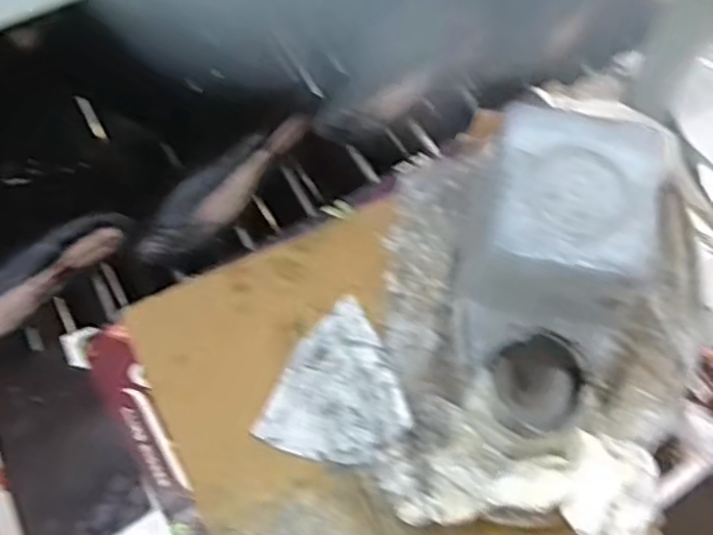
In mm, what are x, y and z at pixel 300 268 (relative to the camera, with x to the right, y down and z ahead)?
(-43, 1, 583)

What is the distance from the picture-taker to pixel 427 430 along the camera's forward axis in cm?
49.7

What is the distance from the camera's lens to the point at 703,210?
60.1cm

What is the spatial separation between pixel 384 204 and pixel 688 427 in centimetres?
27.1

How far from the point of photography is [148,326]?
1.844ft

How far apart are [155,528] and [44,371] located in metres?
0.149

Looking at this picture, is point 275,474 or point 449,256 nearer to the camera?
point 275,474

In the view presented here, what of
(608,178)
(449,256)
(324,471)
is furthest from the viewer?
(449,256)

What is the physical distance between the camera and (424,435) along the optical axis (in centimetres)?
49.5

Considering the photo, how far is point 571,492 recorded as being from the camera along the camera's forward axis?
457 mm

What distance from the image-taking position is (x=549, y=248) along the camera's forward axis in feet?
1.429

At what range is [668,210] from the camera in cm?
55.9

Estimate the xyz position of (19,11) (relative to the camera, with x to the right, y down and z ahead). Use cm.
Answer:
(-17.3, -13.1, 38.7)

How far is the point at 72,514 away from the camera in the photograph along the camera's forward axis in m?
0.506

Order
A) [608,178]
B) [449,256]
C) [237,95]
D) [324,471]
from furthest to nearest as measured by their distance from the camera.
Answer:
[237,95] > [449,256] > [324,471] > [608,178]

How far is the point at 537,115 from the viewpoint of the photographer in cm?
47.1

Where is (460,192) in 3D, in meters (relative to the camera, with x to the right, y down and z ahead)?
(0.080, -0.057, 0.573)

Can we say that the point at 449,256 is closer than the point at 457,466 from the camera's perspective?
No

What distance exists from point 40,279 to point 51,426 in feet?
0.391

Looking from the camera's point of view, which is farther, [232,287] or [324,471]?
[232,287]

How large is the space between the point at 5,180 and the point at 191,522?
33.3cm

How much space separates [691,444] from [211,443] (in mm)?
326

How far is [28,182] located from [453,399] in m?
0.409
